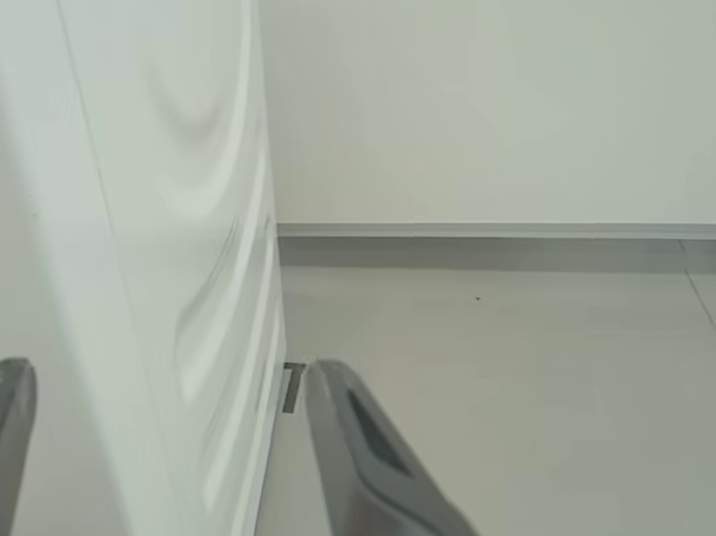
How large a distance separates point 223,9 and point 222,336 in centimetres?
22.0

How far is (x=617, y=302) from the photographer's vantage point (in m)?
0.958

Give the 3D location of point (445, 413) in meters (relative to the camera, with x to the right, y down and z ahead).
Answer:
(0.088, 0.154, 0.784)

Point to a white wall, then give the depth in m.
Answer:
[579, 21], 0.826 m

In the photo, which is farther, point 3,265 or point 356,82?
point 356,82

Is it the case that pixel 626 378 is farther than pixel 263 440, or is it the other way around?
pixel 626 378

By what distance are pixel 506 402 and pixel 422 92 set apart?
35.5 centimetres

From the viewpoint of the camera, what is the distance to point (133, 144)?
0.979 ft

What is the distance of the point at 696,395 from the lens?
82.1cm

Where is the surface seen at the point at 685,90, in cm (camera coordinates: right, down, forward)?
(32.1, -17.7, 86.7)

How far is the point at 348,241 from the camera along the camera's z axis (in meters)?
1.089

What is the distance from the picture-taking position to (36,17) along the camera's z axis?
0.209 metres

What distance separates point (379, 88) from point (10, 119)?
69.0 cm

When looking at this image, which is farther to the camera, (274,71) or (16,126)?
(274,71)

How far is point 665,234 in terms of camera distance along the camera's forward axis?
95.5 cm

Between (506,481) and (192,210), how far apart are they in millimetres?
451

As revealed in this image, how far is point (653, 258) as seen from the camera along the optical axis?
3.413 ft

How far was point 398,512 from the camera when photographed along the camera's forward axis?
0.085 m
